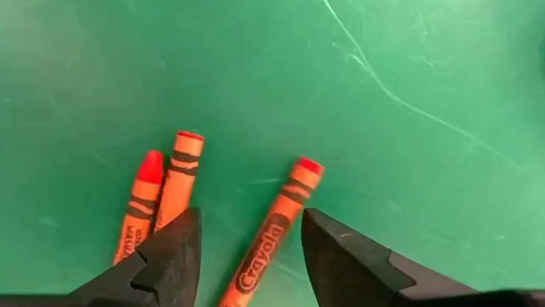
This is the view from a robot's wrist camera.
sideways alignment to the orange crayon located at (x=141, y=208): left: 38 mm
